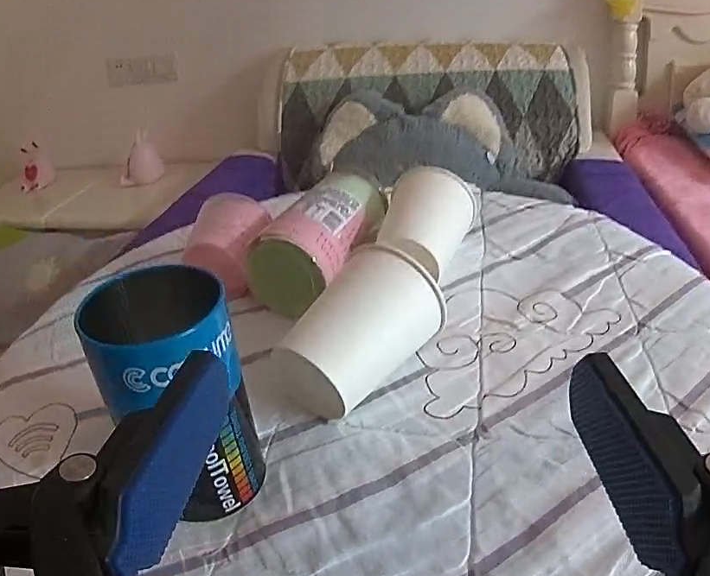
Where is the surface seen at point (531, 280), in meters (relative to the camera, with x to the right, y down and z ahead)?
(0.134, -0.004, 0.393)

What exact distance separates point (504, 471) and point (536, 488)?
0.02 meters

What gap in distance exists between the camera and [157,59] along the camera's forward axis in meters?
1.35

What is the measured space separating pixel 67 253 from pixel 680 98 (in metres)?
1.51

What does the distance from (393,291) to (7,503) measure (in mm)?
244

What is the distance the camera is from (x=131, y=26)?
1.31 m

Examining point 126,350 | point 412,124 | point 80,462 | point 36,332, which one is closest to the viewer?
point 80,462

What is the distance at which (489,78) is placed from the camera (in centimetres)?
105.5

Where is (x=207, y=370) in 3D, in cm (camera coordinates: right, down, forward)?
(-3.1, 1.8, 10.9)

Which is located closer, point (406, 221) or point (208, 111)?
point (406, 221)

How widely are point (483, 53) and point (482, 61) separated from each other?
0.110ft

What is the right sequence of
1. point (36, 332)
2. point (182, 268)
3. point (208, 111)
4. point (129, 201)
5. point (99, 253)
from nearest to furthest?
point (182, 268) < point (36, 332) < point (99, 253) < point (129, 201) < point (208, 111)

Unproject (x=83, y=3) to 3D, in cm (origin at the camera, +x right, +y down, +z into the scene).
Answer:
(-84.8, -82.5, 129.8)

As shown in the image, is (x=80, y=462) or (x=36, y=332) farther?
(x=36, y=332)

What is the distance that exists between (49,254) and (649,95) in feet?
4.88

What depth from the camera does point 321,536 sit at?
22.5 centimetres

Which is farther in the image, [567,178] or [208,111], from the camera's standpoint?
[208,111]

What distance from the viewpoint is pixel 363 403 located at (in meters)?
0.30

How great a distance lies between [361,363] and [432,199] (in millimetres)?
169

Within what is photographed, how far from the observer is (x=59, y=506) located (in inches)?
2.66

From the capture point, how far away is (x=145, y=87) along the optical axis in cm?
140.4

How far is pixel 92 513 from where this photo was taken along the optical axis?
0.228 feet

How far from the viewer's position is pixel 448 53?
110.8 centimetres
